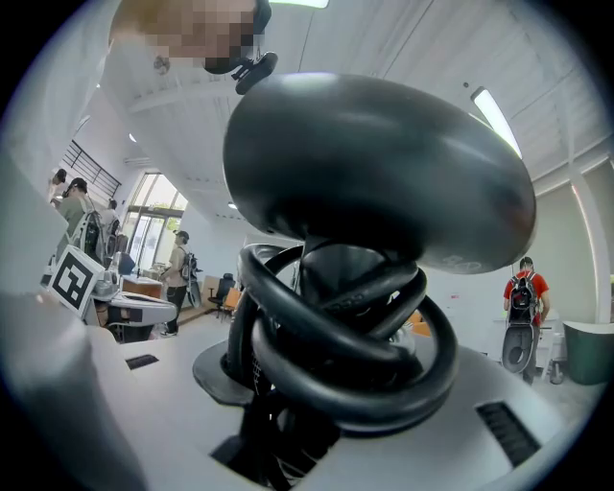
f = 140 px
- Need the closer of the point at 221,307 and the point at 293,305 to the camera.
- the point at 293,305
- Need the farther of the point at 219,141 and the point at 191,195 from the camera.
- the point at 191,195
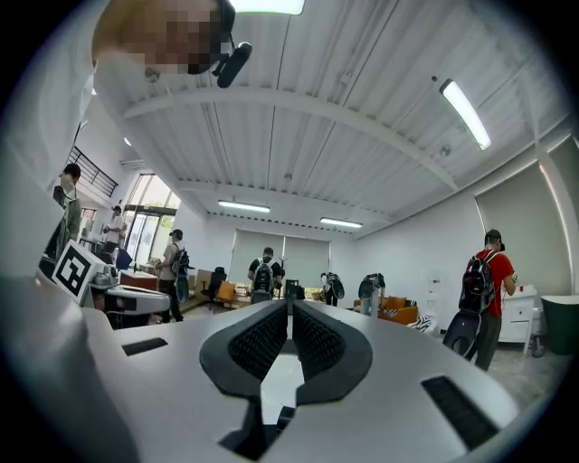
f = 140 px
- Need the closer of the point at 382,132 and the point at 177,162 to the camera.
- the point at 382,132
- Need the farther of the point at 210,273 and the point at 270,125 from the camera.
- the point at 210,273
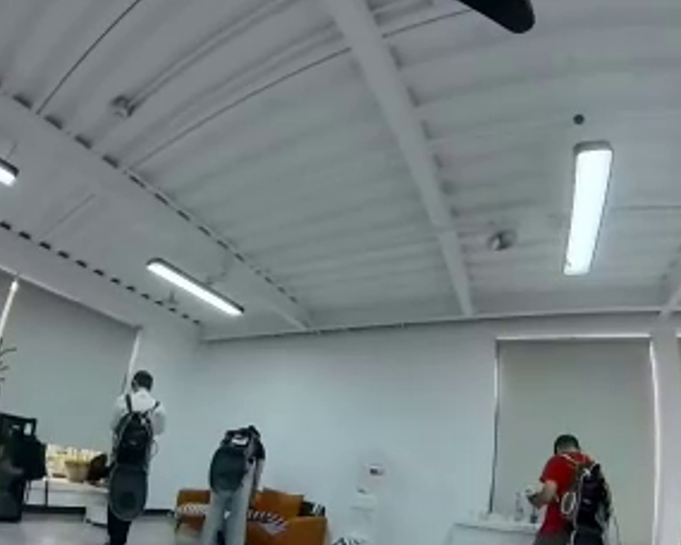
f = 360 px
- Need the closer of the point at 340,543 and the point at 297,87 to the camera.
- the point at 297,87
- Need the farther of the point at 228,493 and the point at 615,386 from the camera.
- the point at 615,386
